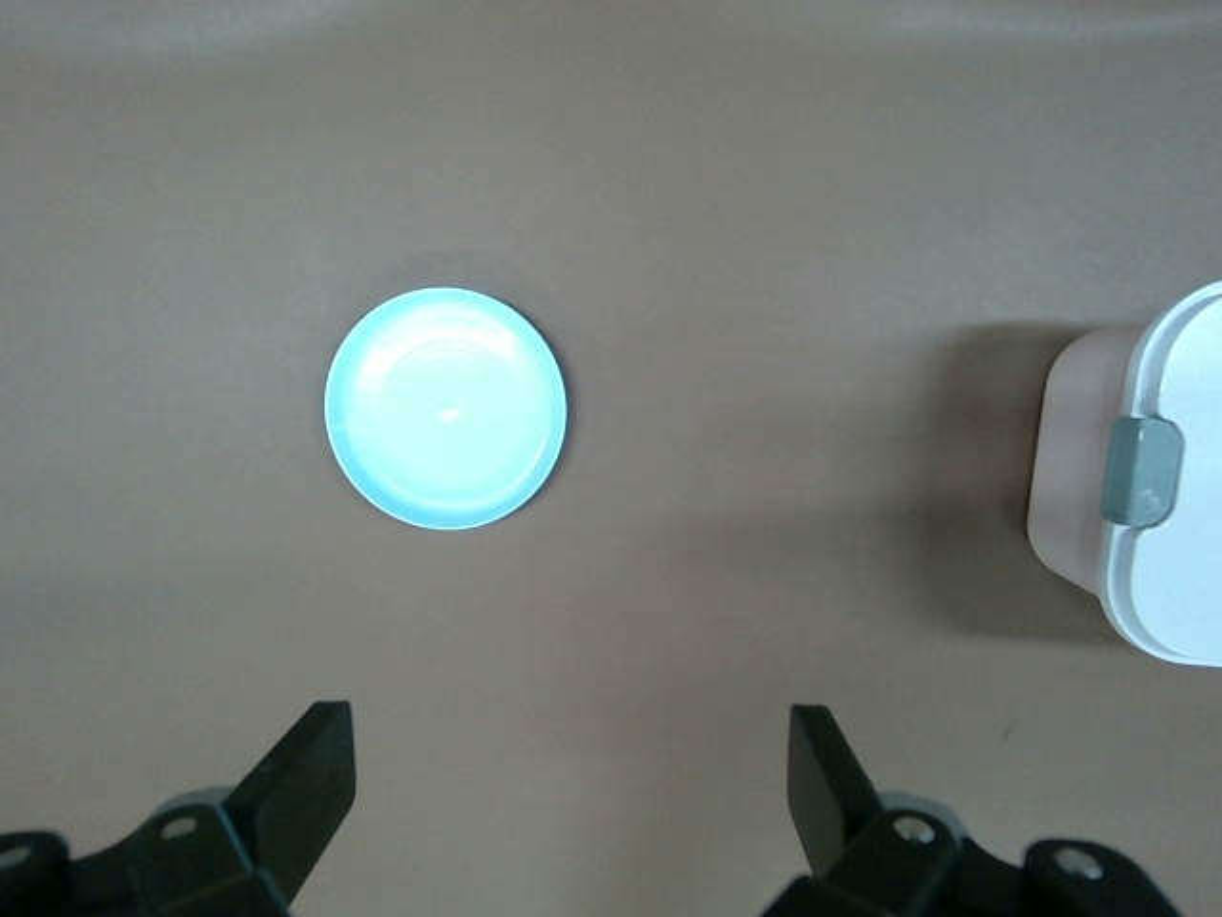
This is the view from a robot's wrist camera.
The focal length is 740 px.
The width of the blue plate is 18.4 cm.
In camera coordinates, the blue plate has a depth of 57.3 cm.
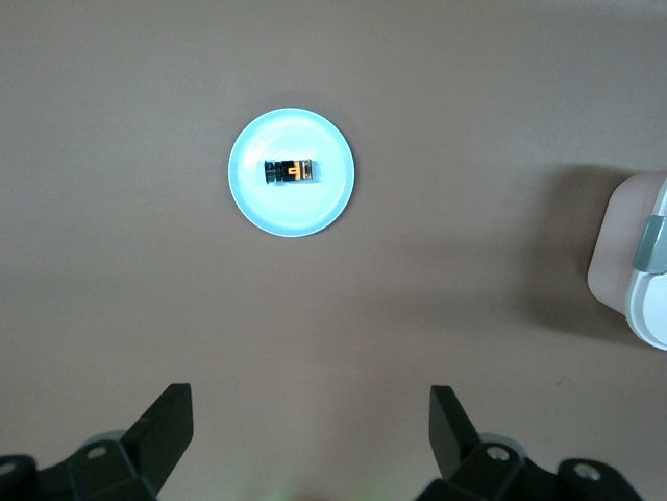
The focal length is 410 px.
In camera coordinates, the blue plate has a depth of 60.6 cm.
